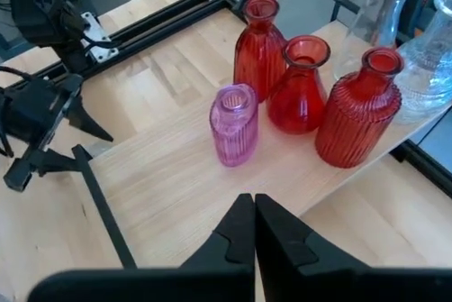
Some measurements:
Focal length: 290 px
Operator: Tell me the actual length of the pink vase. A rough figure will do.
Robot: 4 in
